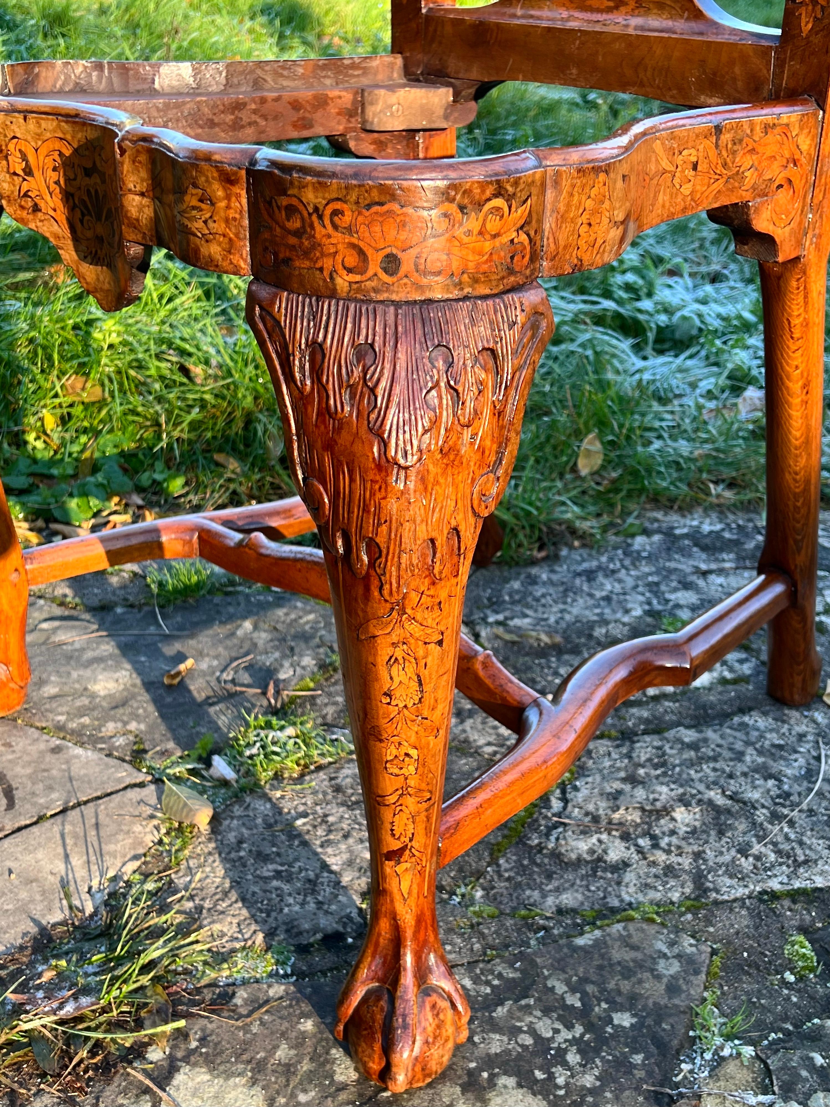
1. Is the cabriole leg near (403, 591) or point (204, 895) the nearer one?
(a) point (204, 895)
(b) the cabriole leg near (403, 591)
b
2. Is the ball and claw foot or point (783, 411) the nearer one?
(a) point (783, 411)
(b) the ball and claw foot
b
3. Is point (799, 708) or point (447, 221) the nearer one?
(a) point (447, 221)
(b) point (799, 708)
a
